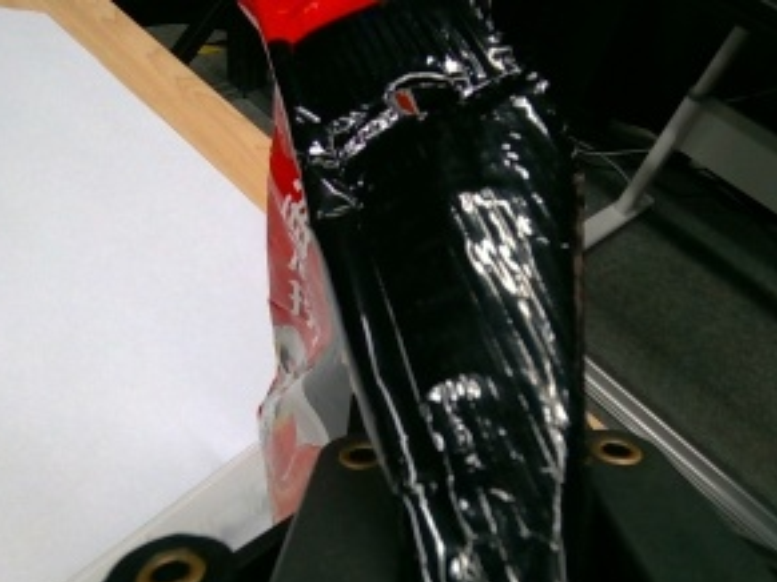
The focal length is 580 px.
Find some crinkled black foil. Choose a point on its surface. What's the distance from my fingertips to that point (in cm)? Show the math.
Where the fingertips would meet: pixel (448, 353), depth: about 11.2 cm
Crinkled black foil: pixel (433, 148), depth: about 7.5 cm
Ahead = object depth - fingertip depth = 7.5 - 11.2 = -3.7 cm
Right of the fingertips: about -0.5 cm
Down from the fingertips: about -2.9 cm
Total distance = sqrt(ahead^2 + right^2 + down^2) = sqrt((-3.7)^2 + (-0.5)^2 + (-2.9)^2) = 4.7 cm
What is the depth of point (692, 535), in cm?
6.2
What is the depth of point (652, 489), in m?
0.071
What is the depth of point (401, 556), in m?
0.062
